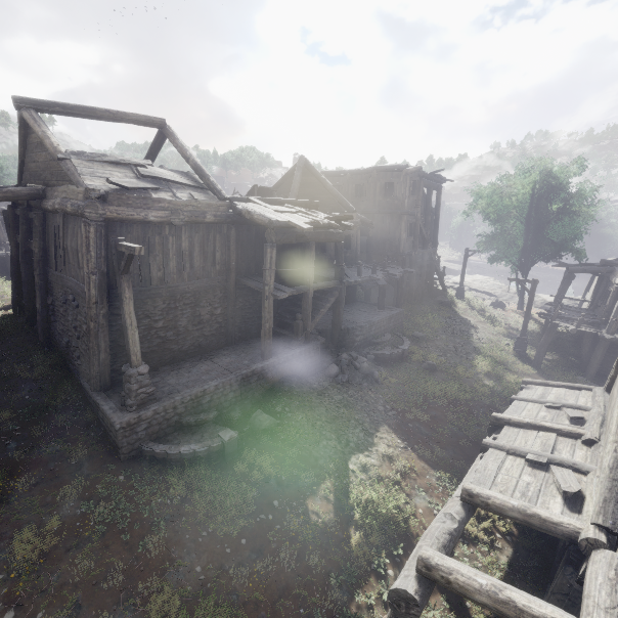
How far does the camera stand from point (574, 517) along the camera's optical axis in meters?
6.55

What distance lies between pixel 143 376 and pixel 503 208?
1207 inches

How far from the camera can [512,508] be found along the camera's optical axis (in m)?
6.80

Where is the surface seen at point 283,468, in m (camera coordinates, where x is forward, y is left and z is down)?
(9.76, 0.76, 4.75)

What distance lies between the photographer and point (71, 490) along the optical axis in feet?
25.9

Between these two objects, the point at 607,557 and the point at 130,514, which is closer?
the point at 607,557

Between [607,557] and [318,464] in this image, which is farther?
[318,464]

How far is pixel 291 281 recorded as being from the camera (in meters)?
16.3

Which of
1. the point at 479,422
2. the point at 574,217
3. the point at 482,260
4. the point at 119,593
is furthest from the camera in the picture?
the point at 482,260

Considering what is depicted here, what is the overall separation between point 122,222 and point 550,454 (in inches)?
529

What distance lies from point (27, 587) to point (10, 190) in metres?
11.8

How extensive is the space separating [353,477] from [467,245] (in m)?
80.7

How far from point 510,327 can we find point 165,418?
83.6ft

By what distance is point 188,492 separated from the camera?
847 cm

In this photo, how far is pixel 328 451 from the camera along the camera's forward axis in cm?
1071

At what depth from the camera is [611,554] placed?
5.55 metres

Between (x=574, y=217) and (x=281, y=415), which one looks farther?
(x=574, y=217)

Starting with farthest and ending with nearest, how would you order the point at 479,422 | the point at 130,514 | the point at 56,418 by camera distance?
the point at 479,422
the point at 56,418
the point at 130,514

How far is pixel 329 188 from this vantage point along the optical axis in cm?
2008

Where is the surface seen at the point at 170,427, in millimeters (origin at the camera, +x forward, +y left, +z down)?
(9735, 4170, 3546)

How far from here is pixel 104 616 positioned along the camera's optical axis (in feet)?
19.5

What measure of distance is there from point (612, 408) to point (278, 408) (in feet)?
32.1

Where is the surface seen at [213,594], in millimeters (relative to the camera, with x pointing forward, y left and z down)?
(6254, 1847, 5507)
